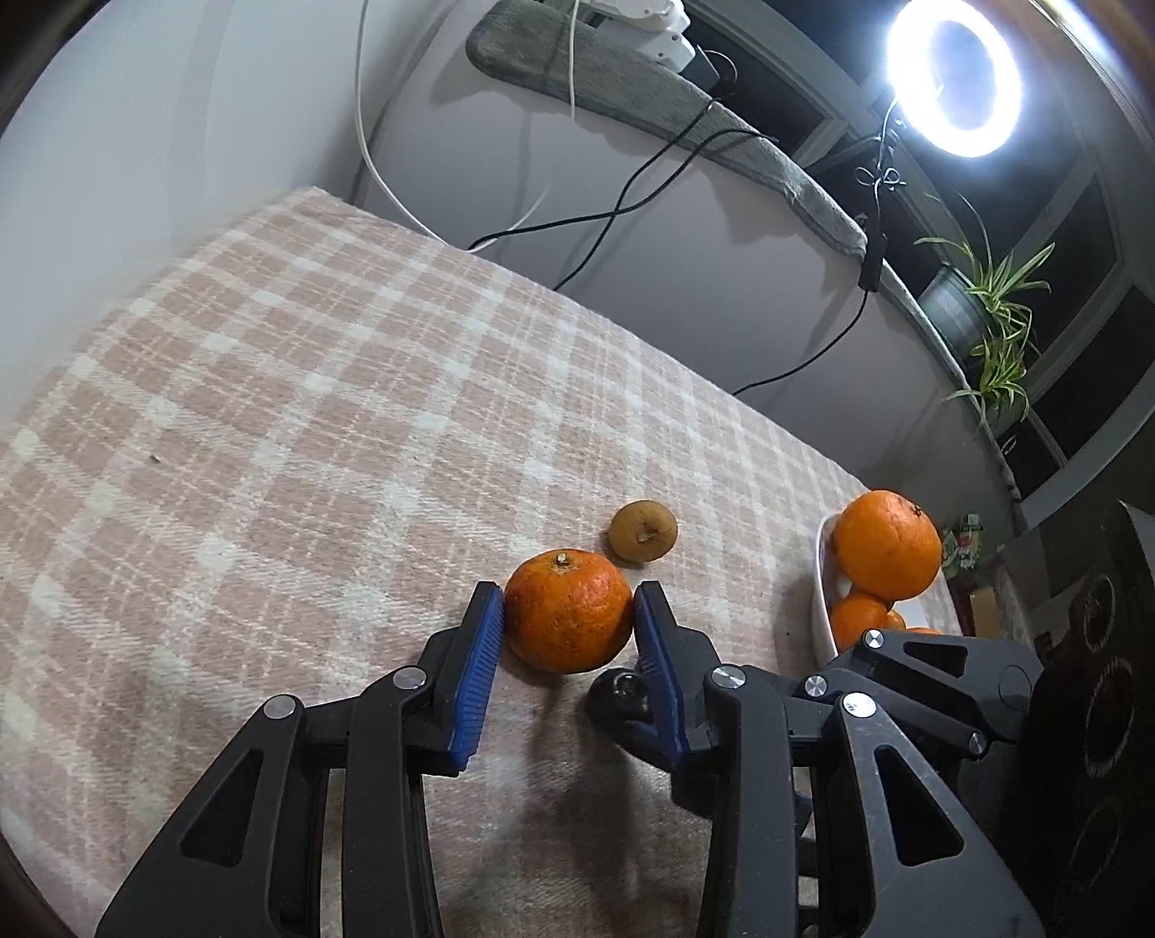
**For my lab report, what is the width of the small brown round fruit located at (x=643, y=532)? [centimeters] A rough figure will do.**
I'd estimate 3 centimeters.

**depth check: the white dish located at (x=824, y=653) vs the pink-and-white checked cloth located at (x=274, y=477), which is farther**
The white dish is more distant.

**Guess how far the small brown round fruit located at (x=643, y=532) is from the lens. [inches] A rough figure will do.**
I'd say 7 inches.

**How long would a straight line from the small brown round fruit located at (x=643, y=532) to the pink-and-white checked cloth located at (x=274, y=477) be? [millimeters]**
I get 134 millimeters.

